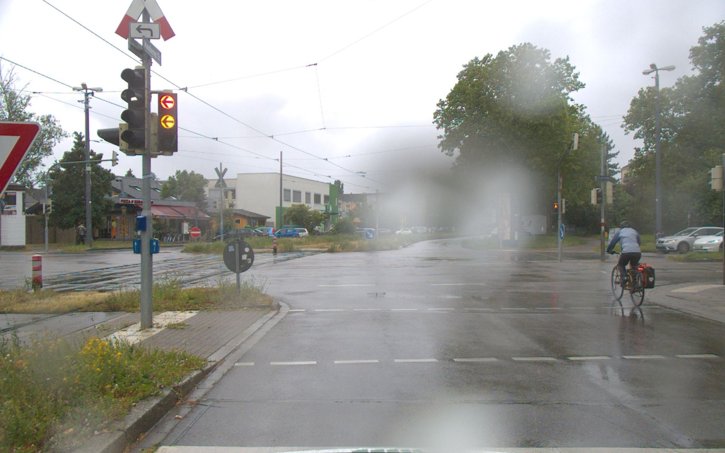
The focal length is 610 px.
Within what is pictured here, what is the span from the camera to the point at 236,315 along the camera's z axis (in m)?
9.96

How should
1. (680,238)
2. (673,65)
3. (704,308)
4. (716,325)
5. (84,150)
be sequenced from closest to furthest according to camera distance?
(716,325), (673,65), (704,308), (680,238), (84,150)

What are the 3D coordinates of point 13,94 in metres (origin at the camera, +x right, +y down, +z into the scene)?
(-26.05, -8.93, 44.72)

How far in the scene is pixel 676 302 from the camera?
482 inches

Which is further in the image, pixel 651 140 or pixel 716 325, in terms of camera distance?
pixel 651 140

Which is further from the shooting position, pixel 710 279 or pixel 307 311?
pixel 710 279

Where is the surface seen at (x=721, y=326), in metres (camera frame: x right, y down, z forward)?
(5.50, 1.54, 9.49)

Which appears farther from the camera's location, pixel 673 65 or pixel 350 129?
pixel 350 129

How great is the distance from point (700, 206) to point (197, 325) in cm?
5828

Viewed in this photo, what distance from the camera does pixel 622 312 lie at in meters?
10.8

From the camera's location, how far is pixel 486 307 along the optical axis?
37.4 ft

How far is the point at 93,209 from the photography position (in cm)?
4940

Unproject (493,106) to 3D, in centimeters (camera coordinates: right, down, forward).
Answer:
(1152, -1022, 5615)

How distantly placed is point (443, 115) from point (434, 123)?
1.04 m

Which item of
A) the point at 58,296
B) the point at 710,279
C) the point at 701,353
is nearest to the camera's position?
the point at 701,353

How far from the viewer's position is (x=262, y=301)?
11.2 m

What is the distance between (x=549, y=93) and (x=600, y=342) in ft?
169

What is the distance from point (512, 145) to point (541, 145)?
13.9 ft

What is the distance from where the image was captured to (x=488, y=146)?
1942 inches

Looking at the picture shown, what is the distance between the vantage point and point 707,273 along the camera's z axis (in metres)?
17.8

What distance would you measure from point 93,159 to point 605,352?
50817mm

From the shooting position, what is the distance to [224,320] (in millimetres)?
9516

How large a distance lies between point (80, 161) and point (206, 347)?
48.1 m
